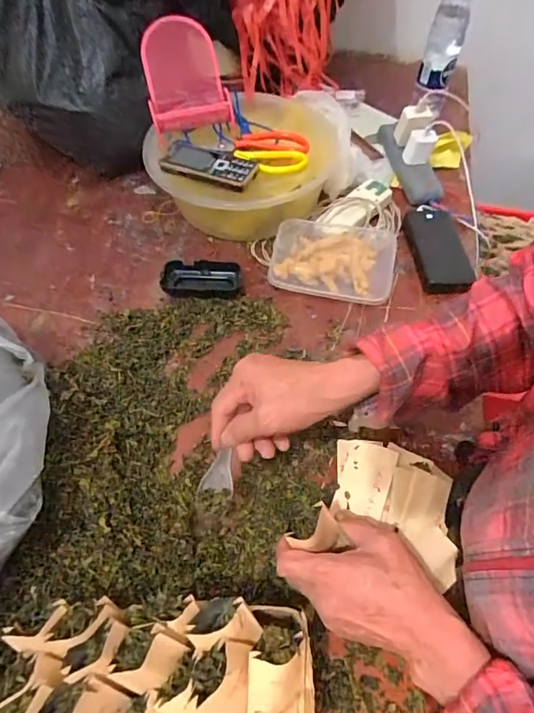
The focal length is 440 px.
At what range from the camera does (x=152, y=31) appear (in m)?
0.67

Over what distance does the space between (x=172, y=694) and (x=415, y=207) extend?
2.335 feet

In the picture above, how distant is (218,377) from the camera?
21.79 inches

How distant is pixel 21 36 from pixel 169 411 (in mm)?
595

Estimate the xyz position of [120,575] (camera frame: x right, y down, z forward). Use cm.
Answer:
(-13.4, 20.3, 39.0)

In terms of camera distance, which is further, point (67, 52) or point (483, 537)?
point (67, 52)

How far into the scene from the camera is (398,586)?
0.32 metres

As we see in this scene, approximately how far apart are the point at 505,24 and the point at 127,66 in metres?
0.66

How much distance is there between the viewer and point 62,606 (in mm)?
316

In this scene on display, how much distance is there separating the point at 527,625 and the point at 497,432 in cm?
26.1

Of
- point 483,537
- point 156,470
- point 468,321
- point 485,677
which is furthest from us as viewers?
point 156,470

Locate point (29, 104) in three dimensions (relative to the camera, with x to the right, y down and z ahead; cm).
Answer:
(-36.5, -38.2, 73.4)

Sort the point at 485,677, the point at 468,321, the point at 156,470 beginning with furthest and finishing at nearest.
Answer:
1. the point at 156,470
2. the point at 468,321
3. the point at 485,677

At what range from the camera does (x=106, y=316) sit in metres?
0.61

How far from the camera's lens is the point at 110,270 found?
661 millimetres

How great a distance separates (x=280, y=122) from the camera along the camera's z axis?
0.73 m

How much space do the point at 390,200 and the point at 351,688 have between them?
2.149 ft

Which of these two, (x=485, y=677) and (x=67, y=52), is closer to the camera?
(x=485, y=677)

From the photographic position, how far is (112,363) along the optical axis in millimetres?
540

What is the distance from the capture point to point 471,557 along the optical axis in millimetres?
323

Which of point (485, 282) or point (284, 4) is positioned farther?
point (284, 4)

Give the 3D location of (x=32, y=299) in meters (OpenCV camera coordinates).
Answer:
(-0.322, -0.074, 0.628)

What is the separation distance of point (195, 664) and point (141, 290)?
0.48 metres
